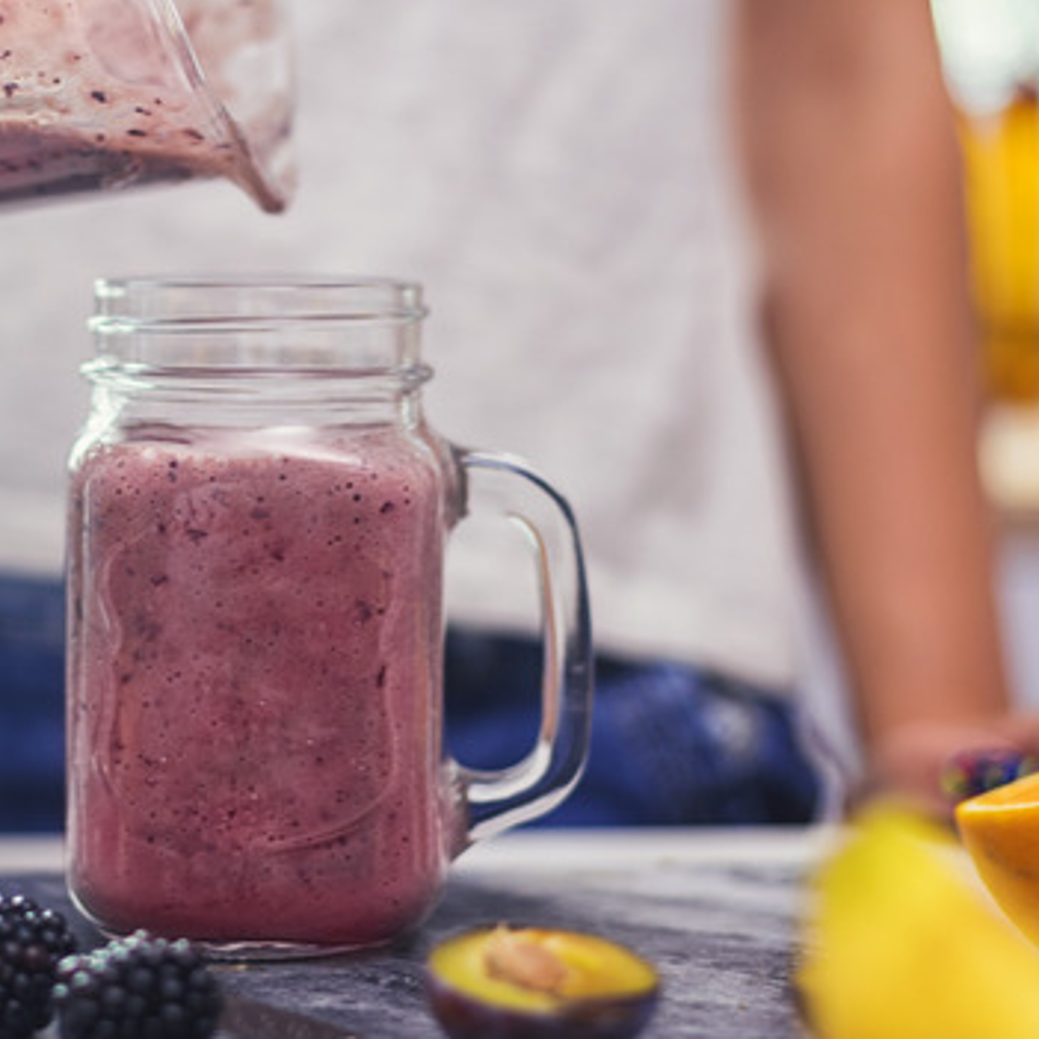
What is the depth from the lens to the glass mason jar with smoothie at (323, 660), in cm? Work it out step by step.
Opposite edges: (327, 277), (327, 955)
True size parallel to the image plane ≈ 18.5 cm
Size in the image = 955 − 277 = 678 px
Focal length ≈ 2110 px
Distance from the camera = focal length × true size ÷ size in the image = 2110 × 18.5 ÷ 678 = 57.6 cm
